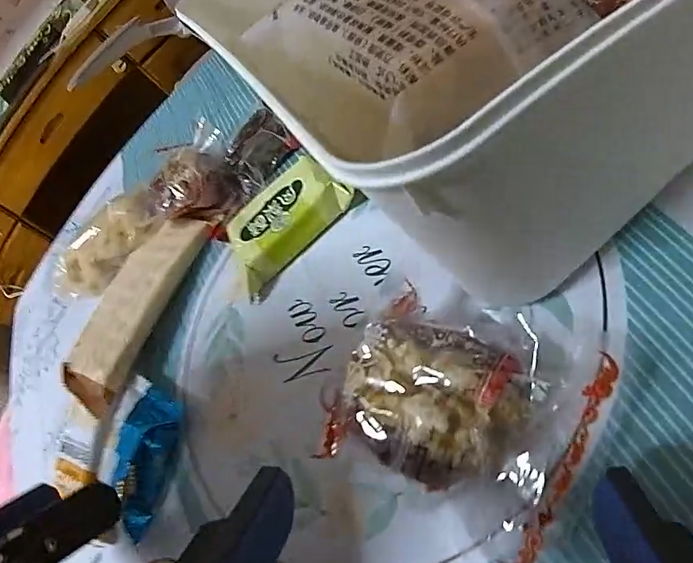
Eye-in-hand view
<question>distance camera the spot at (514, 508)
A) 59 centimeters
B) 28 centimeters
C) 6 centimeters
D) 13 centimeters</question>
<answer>D</answer>
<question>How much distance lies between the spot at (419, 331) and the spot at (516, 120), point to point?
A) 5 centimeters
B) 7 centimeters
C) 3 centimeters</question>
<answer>B</answer>
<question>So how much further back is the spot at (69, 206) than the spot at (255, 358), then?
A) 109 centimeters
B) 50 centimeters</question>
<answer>A</answer>
